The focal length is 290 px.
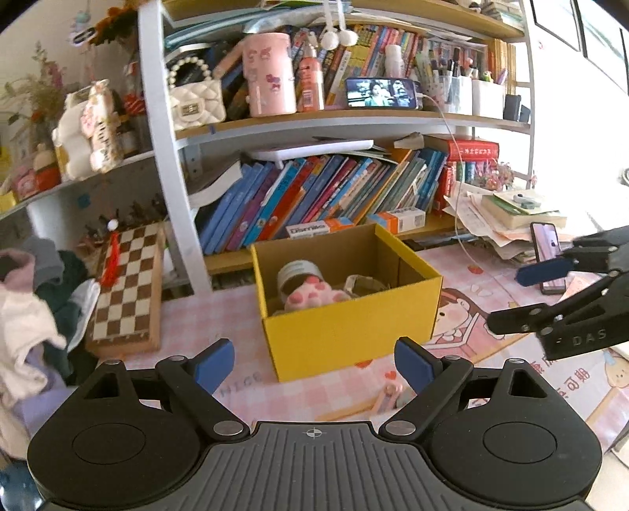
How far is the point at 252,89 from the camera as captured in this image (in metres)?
0.445

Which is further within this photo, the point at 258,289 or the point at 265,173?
the point at 265,173

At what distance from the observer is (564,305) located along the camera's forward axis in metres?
0.120

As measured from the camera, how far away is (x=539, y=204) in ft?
1.813

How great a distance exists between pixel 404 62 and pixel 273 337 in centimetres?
65.2

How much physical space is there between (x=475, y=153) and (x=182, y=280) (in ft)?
2.826

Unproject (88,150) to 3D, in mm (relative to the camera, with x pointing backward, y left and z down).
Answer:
(-353, 384, -204)

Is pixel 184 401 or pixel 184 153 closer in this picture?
pixel 184 401

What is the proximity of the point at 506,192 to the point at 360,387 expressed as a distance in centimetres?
62.4

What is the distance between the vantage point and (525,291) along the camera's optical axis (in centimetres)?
49.3

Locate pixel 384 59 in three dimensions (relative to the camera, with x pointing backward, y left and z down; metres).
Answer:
(-0.516, -0.154, -0.469)

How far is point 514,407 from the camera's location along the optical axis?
58 mm

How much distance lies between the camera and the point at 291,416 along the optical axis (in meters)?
0.332

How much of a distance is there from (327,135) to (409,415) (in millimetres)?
781

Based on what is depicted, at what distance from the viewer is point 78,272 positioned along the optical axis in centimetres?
48.8

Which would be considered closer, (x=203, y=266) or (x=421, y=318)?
(x=421, y=318)

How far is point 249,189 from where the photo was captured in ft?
1.996

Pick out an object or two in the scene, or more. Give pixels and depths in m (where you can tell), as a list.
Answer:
- bookshelf [315,197]: 0.650 m
- yellow cardboard box [346,334]: 0.362 m
- phone [548,256]
- stick [387,395]: 0.330 m
- watch-like band [364,283]
- chessboard [126,283]: 0.466 m
